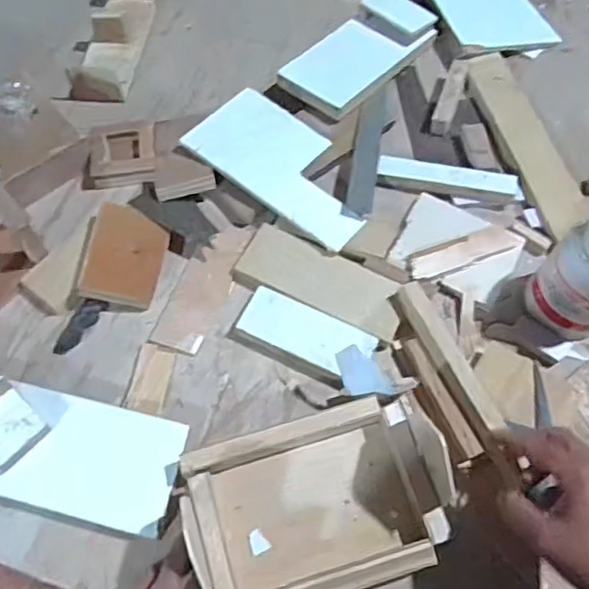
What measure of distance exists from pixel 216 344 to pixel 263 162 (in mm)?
207

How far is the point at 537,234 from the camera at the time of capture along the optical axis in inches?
24.58

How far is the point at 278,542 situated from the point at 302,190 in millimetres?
346

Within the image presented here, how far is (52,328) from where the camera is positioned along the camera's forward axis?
0.592 metres

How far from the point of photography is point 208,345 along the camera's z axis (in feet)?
1.922

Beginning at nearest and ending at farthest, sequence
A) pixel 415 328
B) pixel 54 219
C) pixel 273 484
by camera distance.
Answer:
pixel 273 484 < pixel 415 328 < pixel 54 219

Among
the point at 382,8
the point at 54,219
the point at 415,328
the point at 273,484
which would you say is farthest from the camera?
the point at 382,8

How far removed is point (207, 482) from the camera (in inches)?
18.91

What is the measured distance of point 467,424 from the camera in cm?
52.4

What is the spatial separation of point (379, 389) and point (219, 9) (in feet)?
1.925

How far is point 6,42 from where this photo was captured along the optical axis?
770 mm

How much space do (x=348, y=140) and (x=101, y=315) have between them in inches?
13.01

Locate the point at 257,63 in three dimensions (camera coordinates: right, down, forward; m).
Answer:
(-0.048, -0.300, 0.754)

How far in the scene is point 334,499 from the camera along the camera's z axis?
509 mm

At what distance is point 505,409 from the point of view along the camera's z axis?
538 mm

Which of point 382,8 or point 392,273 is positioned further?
point 382,8

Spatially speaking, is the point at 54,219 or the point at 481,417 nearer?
the point at 481,417

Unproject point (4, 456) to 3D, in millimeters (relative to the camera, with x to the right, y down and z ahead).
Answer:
(-246, 138, 501)

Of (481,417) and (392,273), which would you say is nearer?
(481,417)

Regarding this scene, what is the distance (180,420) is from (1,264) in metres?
0.268

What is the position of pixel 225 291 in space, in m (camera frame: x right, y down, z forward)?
(-0.072, -0.003, 0.608)

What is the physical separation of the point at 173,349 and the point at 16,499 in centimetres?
18.5

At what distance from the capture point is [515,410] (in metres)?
0.536
